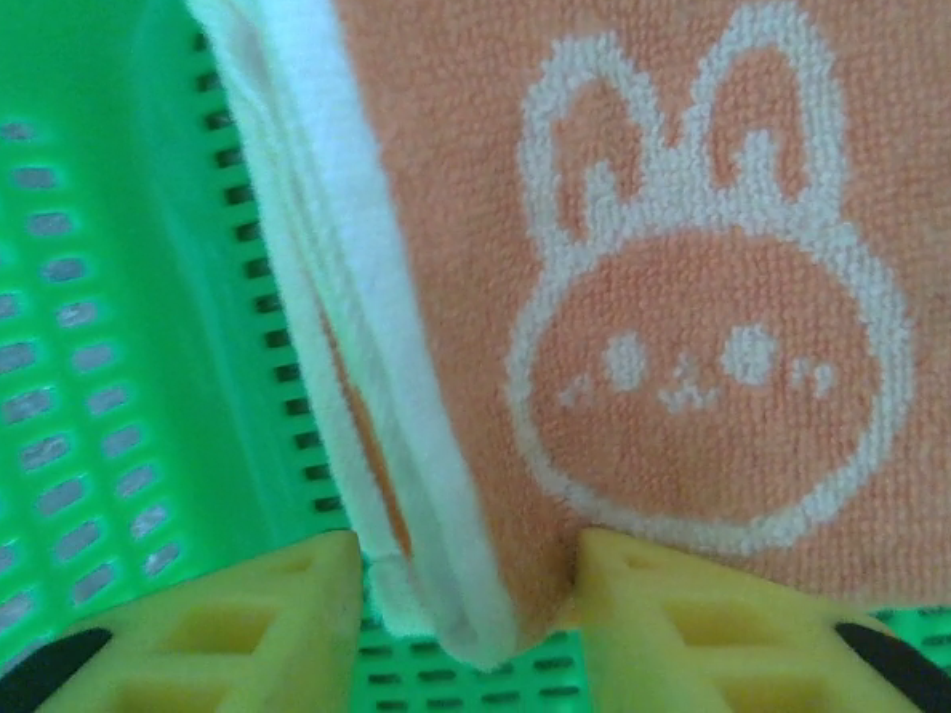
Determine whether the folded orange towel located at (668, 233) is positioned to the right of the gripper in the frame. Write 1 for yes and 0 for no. 1
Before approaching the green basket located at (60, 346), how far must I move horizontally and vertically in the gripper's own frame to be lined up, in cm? Move 6.2 cm left and 2.8 cm up.
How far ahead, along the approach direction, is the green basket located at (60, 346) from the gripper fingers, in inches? About 0.6 in, forward only.
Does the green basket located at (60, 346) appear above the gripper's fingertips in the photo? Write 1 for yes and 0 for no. 1.
